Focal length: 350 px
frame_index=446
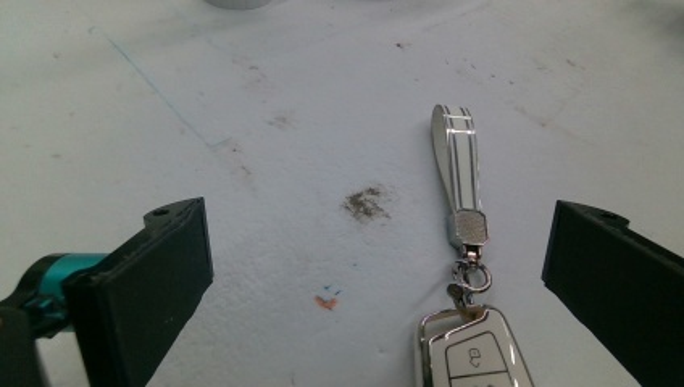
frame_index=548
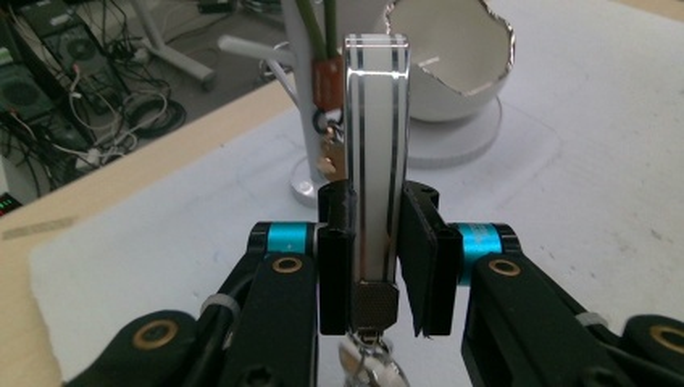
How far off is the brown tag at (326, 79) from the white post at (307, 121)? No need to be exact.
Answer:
38 millimeters
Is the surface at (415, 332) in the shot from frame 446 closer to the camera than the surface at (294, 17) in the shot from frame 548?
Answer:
Yes
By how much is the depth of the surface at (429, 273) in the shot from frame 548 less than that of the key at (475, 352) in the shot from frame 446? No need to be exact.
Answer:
48 millimeters
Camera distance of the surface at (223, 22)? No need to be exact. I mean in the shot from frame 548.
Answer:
1847 millimeters
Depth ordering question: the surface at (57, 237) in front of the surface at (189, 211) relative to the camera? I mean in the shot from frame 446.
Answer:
No
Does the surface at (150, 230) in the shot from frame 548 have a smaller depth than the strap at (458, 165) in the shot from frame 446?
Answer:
No
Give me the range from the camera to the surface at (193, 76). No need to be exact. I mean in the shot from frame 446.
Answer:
222 millimeters
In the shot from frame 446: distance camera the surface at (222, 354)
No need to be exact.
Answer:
130 millimeters
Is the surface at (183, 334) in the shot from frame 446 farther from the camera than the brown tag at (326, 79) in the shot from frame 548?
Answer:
No
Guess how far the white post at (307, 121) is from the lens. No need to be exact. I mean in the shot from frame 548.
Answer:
250 millimeters
